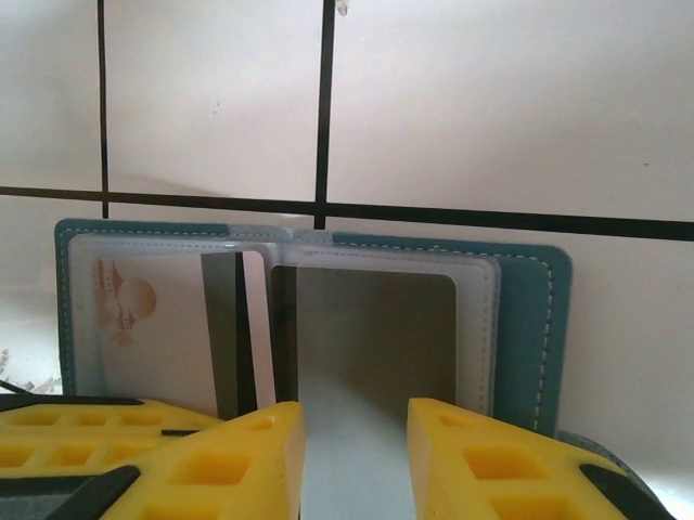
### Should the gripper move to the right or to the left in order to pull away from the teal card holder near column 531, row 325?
left

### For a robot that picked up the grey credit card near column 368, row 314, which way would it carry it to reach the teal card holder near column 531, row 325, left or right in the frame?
right

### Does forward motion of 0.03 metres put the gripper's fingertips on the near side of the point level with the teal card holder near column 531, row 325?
no

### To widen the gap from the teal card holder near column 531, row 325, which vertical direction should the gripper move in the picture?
down

